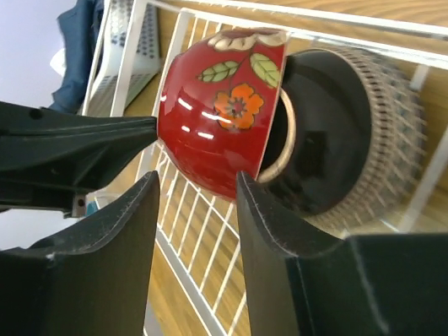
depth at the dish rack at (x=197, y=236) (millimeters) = 422
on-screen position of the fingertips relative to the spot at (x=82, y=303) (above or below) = above
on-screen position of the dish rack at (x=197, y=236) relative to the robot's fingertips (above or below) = below
